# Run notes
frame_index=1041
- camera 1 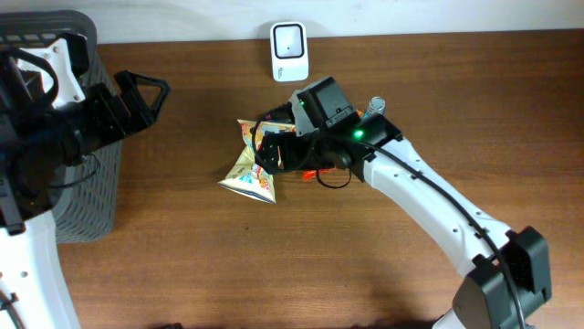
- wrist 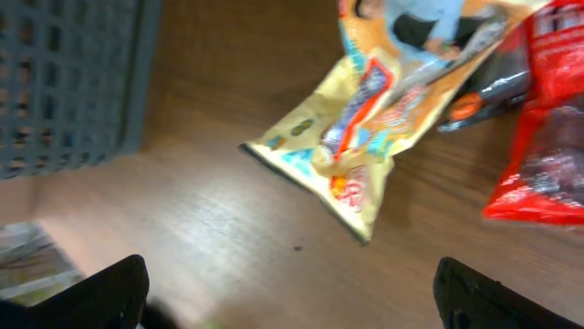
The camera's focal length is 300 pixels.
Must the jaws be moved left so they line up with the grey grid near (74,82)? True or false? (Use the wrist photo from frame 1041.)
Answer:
True
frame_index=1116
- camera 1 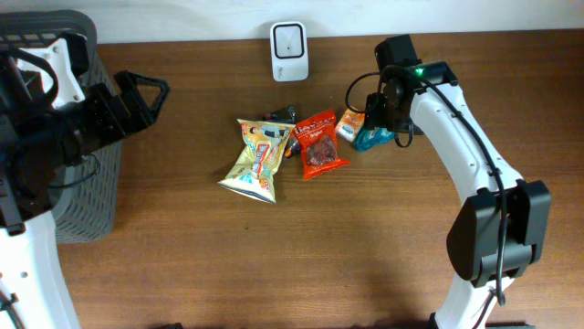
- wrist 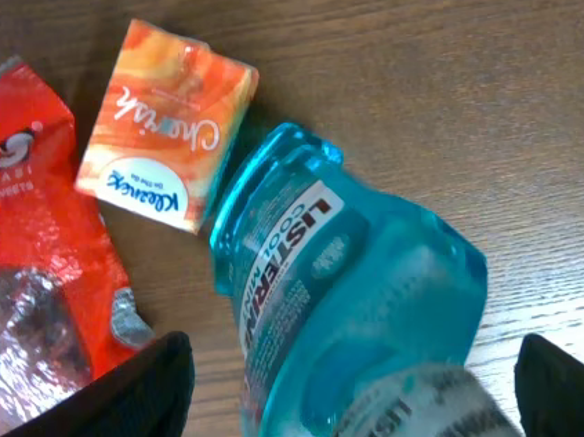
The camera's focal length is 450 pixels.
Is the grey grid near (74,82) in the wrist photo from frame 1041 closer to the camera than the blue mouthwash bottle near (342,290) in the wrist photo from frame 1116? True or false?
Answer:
False
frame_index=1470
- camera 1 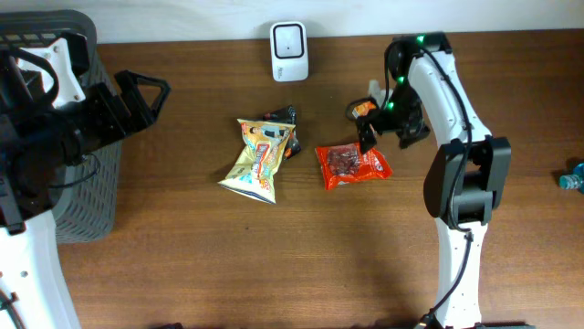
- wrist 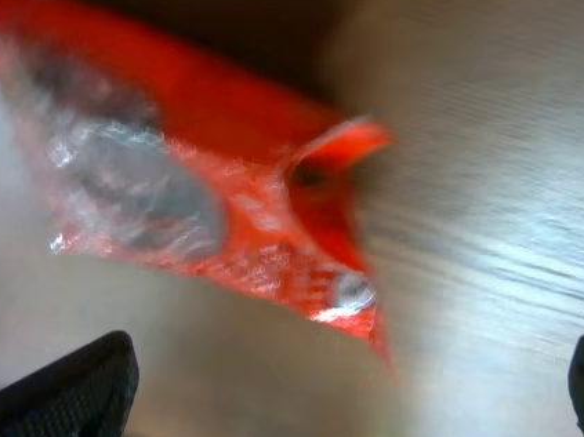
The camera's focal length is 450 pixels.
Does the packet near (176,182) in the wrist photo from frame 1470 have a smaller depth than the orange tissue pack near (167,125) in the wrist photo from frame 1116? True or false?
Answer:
True
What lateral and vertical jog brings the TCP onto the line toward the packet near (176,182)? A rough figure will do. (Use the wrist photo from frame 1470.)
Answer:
Left 5 centimeters, then up 2 centimeters
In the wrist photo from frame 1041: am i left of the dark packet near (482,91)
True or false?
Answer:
True
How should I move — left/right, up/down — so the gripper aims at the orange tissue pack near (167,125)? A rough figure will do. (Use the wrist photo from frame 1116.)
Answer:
Left 8 centimeters, then up 2 centimeters
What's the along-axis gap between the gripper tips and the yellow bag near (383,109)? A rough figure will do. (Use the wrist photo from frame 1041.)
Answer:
13 centimeters
